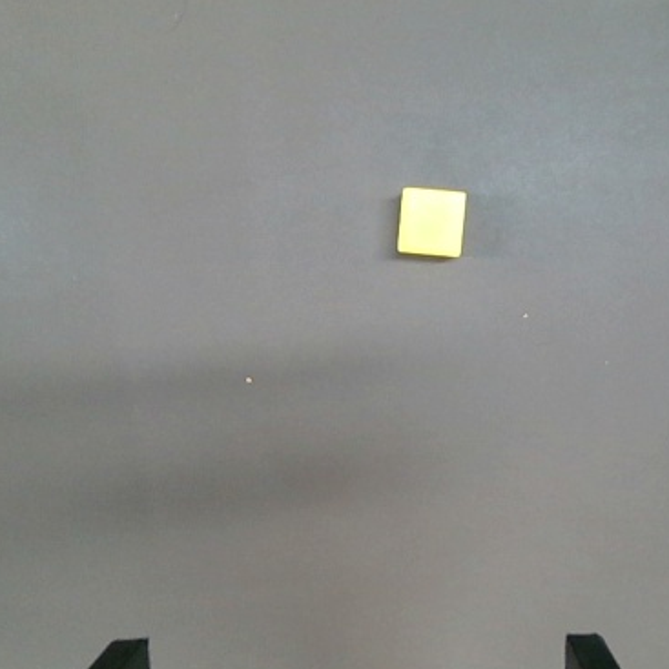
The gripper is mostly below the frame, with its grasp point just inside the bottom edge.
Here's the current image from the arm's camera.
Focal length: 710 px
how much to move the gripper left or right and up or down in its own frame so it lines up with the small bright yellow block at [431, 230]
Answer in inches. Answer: Go 1.3 in to the right and 5.5 in up.
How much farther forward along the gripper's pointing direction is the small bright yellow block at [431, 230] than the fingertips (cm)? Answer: 39.9 cm in the pointing direction.
